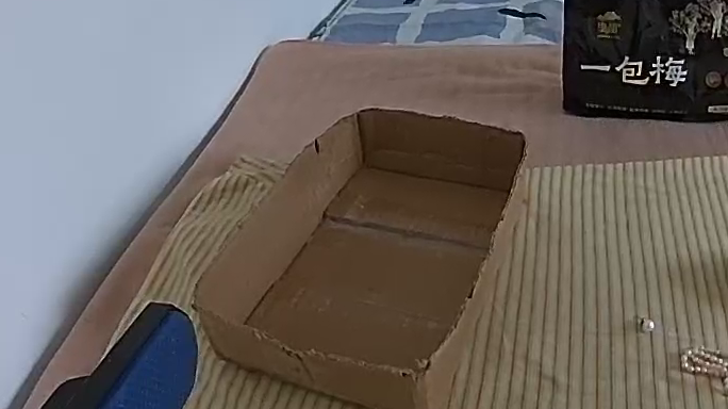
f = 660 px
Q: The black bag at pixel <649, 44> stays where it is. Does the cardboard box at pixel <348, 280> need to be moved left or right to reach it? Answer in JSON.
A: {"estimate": "right"}
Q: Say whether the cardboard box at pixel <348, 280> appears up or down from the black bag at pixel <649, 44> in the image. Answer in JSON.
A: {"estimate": "down"}
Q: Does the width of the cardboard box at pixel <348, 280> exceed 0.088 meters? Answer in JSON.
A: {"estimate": true}
